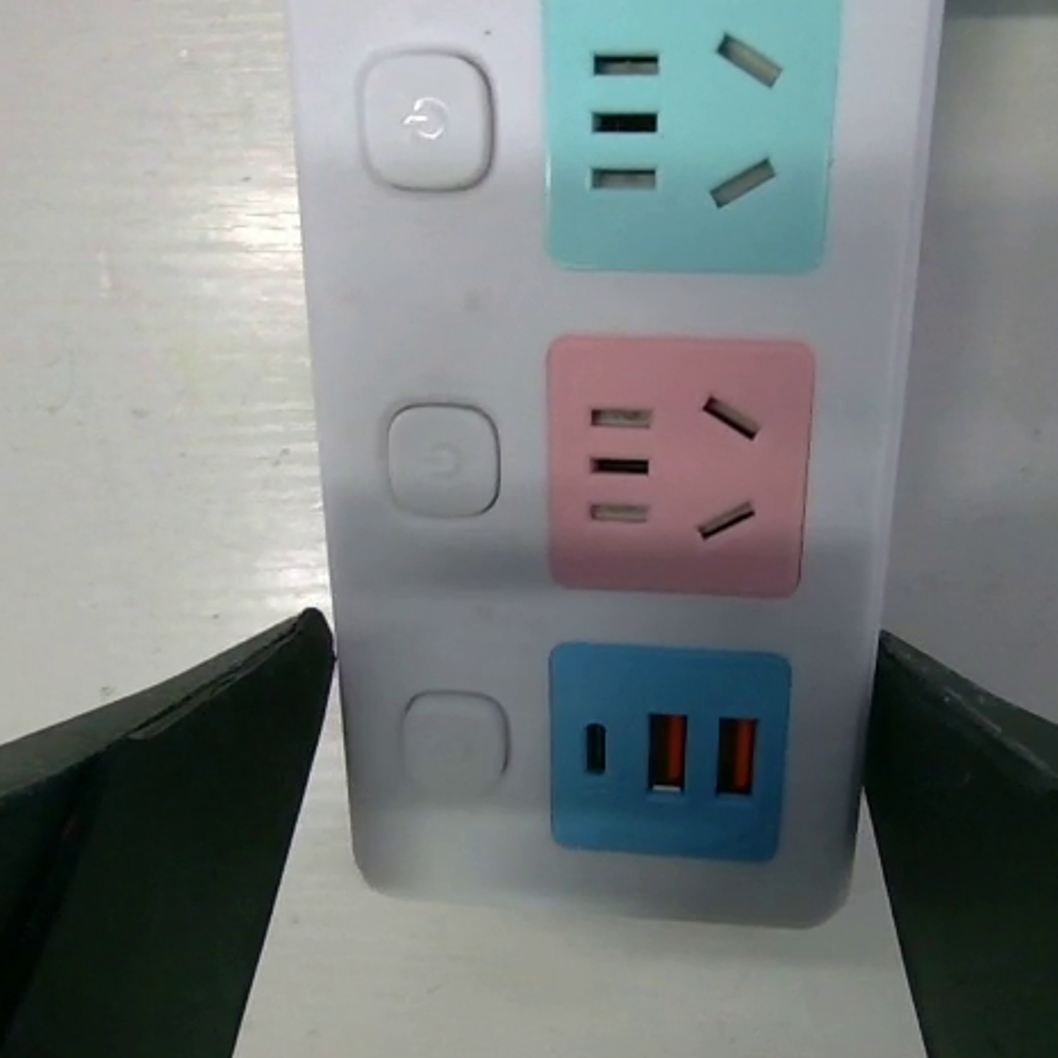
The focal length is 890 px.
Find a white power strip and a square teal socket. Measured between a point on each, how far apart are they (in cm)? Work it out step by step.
White power strip: pixel (615, 215), depth ≈ 10.3 cm
Square teal socket: pixel (690, 94), depth ≈ 9.8 cm
Gap across the image ≈ 1.5 cm
Depth gap = 10.3 - 9.8 = 0.5 cm
Straight-line distance = √(gap across the image² + depth gap²) = √(1.5² + 0.5²) = 1.6 cm
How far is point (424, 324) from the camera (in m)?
0.109
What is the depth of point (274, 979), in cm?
18.6
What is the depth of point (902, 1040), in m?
0.174
